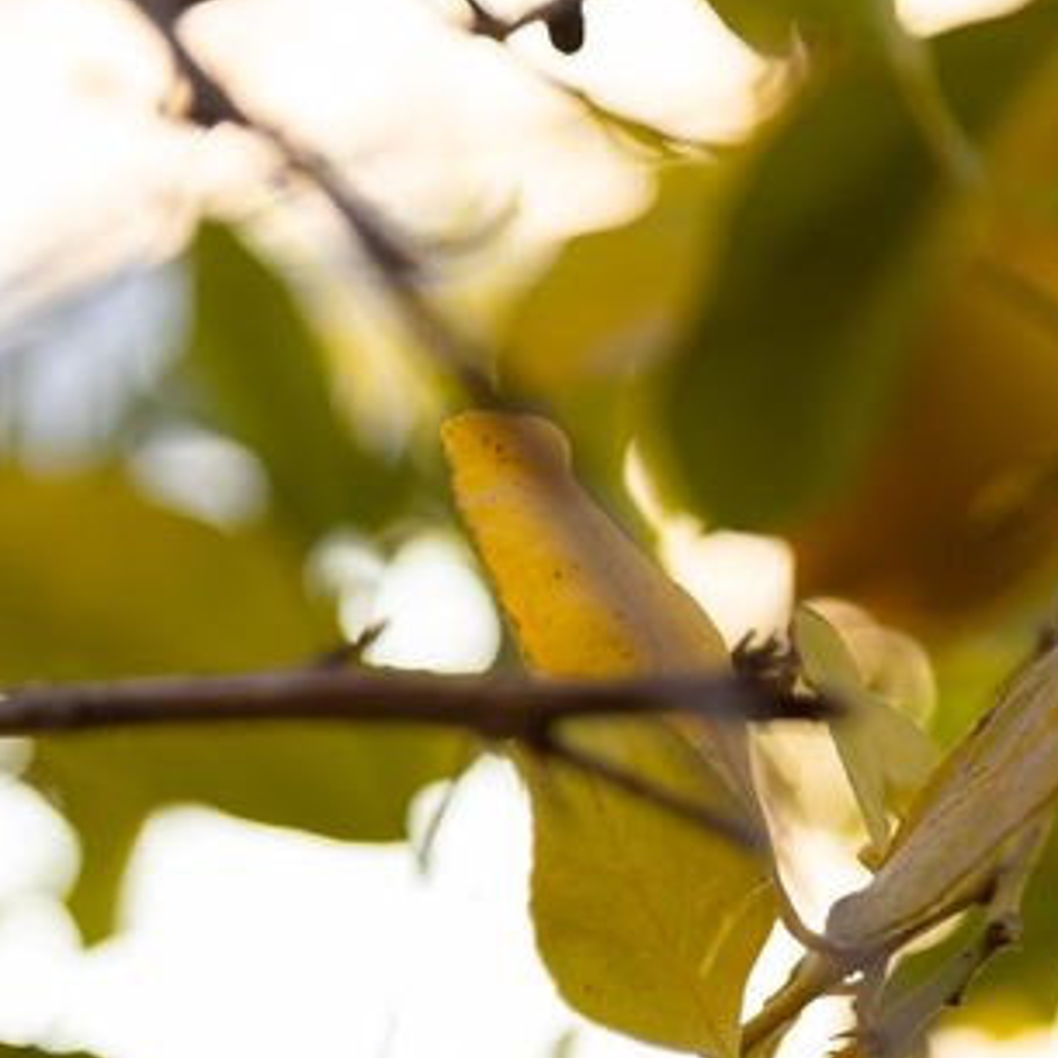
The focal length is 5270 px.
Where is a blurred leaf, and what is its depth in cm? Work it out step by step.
Position in the image: (605, 837)
Edges: (515, 414), (702, 1052)
Span in the image = sqrt((702 - 515)^2 + (1052 - 414)^2) = 665 px
Actual span ≈ 9.4 cm
Distance = focal length * actual span / span in the image = 5270 * 9.4 / 665 = 74.5 cm
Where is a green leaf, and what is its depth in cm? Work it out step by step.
Position in the image: (806, 310)
Edges: (733, 522), (882, 81)
Span in the image = sqrt((882 - 733)^2 + (522 - 81)^2) = 465 px
Actual span ≈ 8.8 cm
Distance = focal length * actual span / span in the image = 5270 * 8.8 / 465 = 99.7 cm
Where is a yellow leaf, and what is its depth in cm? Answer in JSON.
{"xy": [1049, 747], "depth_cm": 69.7}
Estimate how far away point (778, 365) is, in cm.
99.7
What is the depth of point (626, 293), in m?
1.085
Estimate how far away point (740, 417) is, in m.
1.003
